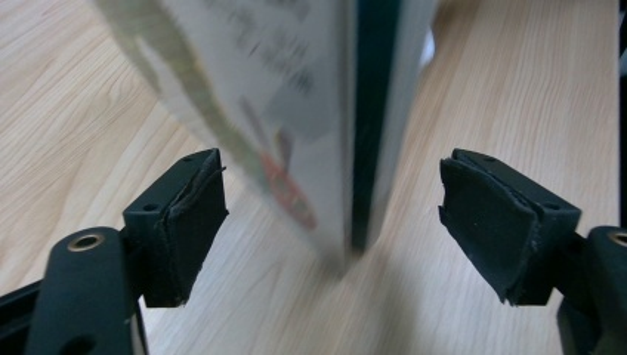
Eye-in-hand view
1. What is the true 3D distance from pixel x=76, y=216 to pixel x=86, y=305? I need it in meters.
0.135 m
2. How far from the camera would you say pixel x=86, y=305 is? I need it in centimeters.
5.2 cm
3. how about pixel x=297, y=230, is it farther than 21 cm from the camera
nope
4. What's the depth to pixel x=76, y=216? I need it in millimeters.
159 mm
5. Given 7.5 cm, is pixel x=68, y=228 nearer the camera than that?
nope
